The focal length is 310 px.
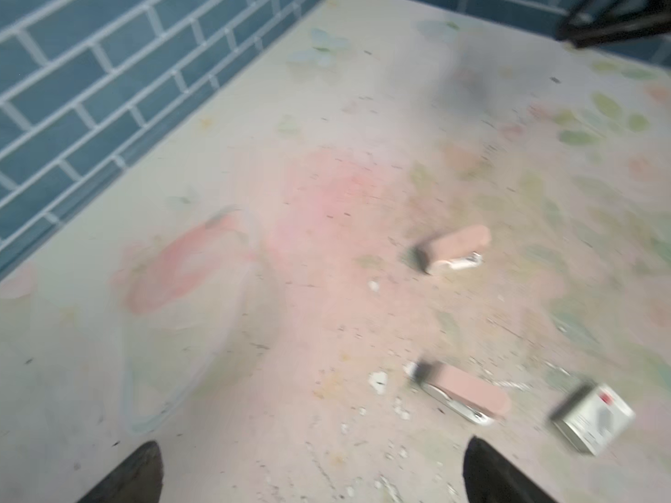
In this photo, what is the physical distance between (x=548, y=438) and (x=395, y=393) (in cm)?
14.1

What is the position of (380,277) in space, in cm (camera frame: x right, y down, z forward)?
(5.1, 3.1, 36.4)

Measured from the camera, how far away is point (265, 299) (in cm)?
34.8

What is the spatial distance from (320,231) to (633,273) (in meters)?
0.355

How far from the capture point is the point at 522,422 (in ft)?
0.970

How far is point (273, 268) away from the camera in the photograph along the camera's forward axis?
1.206 feet

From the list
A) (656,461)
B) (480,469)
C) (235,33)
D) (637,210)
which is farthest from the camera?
(235,33)

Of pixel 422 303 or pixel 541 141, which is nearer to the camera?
pixel 422 303

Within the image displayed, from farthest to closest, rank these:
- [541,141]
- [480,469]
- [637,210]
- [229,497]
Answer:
[541,141] → [637,210] → [229,497] → [480,469]

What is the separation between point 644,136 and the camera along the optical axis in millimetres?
475

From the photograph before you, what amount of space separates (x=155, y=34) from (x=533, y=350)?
607 mm

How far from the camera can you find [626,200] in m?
0.422

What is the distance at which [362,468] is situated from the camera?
272 millimetres

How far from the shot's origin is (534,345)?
33.0cm

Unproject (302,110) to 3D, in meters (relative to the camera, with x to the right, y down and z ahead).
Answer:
(-0.056, -0.210, 0.507)

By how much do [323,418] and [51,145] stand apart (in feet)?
1.530

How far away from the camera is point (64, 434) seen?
0.904 feet

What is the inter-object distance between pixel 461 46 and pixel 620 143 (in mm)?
283

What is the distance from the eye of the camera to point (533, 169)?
446mm

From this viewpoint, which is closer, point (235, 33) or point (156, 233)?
point (156, 233)

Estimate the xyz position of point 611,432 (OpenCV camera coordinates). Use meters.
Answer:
(0.247, 0.152, 0.287)

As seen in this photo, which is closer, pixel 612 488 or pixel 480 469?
pixel 480 469

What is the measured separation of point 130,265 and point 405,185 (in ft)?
1.218
